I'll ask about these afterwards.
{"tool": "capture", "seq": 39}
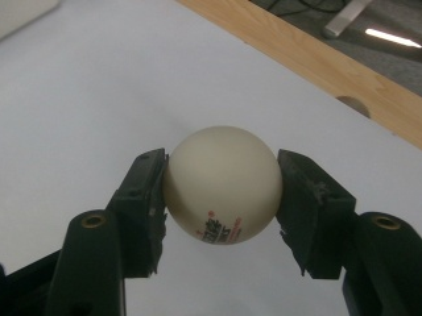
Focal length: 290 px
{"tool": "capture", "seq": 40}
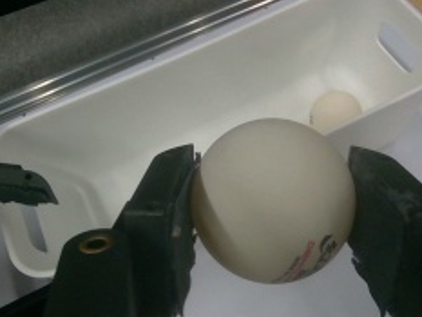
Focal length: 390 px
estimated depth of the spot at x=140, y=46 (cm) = 124
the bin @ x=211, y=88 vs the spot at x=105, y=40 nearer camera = bin @ x=211, y=88
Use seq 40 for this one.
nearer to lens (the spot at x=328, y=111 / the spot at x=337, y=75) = spot at x=328, y=111
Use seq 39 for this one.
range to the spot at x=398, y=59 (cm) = 130
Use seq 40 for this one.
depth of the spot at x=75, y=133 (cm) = 26
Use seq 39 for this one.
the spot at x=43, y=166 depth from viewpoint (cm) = 26
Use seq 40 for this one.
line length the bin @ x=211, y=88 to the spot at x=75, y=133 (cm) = 10
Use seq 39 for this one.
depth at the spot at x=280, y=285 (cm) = 24
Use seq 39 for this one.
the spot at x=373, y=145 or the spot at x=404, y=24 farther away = spot at x=404, y=24
